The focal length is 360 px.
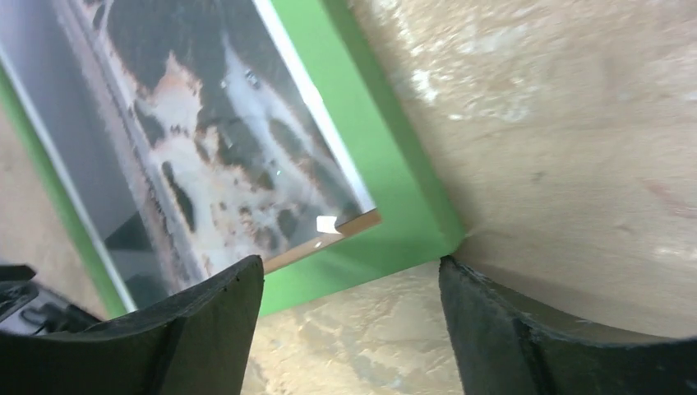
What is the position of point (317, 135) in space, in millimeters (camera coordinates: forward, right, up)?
(155, -16, 29)

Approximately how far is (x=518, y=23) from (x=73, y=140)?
1.094 feet

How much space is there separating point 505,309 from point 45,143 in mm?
393

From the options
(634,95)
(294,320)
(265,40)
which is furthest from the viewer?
(294,320)

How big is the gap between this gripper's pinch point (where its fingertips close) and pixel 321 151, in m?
0.051

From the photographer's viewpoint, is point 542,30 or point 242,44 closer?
point 542,30

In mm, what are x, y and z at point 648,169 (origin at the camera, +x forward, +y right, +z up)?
(107, 89, 10)

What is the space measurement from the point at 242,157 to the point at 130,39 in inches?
4.28

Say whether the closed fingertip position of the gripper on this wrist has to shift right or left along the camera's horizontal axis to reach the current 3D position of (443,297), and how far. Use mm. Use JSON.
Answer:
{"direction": "right", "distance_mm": 37}

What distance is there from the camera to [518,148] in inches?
4.91

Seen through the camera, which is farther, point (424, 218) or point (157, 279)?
point (157, 279)

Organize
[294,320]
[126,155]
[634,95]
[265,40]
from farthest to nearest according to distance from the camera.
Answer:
1. [126,155]
2. [294,320]
3. [265,40]
4. [634,95]

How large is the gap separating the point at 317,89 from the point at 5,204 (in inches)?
22.42

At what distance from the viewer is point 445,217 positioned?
0.138 m

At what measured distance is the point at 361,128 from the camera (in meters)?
0.137

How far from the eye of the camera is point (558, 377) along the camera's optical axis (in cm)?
6.2

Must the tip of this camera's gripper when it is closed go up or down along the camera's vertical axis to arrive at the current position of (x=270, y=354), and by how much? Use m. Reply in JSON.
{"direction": "down", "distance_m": 0.075}

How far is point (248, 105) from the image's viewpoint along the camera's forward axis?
17.3 centimetres

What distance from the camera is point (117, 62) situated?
0.226 m

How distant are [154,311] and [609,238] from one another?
0.138m

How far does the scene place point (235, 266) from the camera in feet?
0.417

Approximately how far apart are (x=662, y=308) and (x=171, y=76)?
0.246 m

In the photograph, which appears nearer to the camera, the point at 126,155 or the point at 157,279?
the point at 126,155

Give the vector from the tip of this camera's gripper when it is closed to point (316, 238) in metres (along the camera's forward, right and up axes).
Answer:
(0.023, -0.016, 0.009)

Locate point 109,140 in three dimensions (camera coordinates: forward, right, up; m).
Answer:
(0.260, -0.180, 0.046)

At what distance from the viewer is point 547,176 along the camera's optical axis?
0.122 metres

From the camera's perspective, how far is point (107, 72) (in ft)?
0.773
